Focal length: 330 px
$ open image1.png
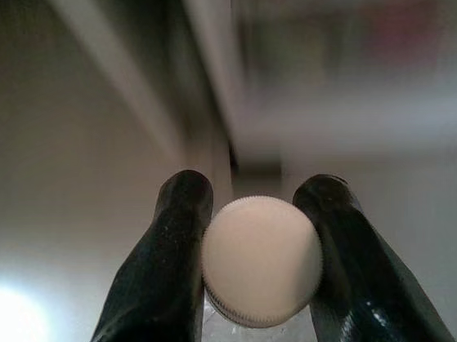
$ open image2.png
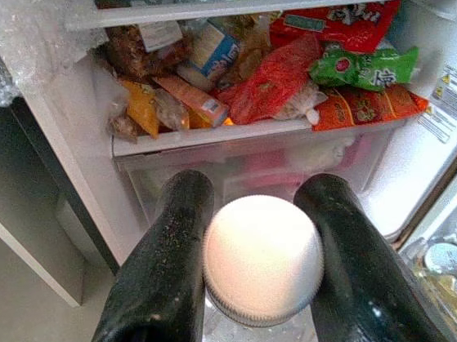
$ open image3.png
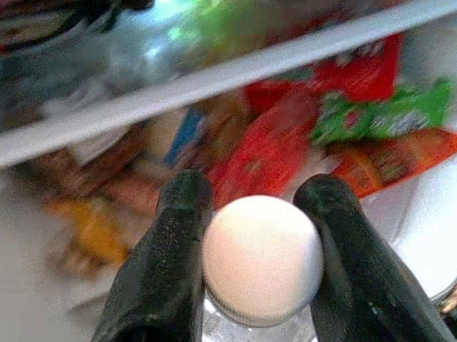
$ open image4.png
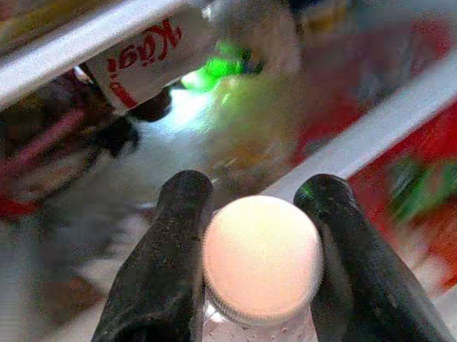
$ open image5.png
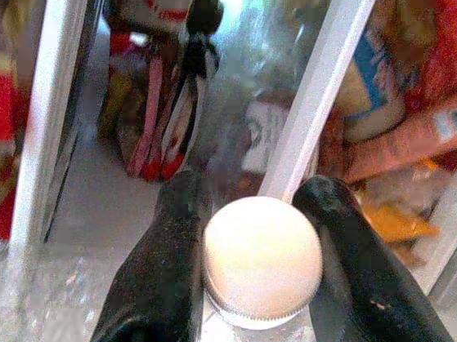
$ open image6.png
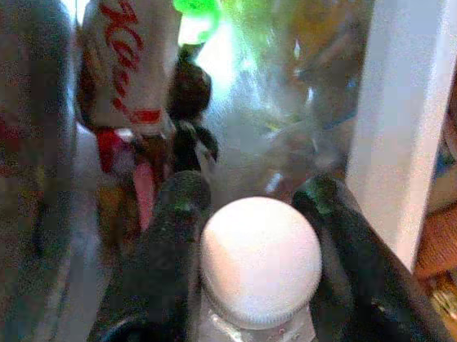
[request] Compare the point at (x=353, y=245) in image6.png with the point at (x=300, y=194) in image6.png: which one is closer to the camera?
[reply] the point at (x=353, y=245) in image6.png
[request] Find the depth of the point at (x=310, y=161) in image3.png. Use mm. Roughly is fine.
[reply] about 411 millimetres
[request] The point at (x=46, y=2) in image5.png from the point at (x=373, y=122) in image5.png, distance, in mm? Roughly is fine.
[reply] about 302 millimetres
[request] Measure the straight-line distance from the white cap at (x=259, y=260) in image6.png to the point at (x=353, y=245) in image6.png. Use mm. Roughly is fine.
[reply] about 20 millimetres
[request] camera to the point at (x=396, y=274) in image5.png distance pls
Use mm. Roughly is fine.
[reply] about 61 millimetres
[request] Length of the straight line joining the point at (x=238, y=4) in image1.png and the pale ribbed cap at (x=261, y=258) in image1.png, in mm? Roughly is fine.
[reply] about 536 millimetres
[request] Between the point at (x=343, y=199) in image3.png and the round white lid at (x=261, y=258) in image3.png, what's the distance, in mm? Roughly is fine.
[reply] about 25 millimetres
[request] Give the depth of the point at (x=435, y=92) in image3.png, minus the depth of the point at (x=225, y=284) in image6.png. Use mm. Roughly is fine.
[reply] 309 millimetres
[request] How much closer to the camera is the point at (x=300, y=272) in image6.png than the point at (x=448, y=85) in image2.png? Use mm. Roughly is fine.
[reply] 462 millimetres
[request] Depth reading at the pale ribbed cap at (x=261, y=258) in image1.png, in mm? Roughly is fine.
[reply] about 72 millimetres
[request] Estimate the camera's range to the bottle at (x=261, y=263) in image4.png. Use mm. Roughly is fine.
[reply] about 74 millimetres
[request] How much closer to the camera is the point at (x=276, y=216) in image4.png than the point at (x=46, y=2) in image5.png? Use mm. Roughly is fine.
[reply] 72 millimetres
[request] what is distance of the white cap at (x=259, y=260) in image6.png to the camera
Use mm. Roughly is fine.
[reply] about 72 millimetres
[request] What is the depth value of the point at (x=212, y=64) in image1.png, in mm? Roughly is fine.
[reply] about 456 millimetres
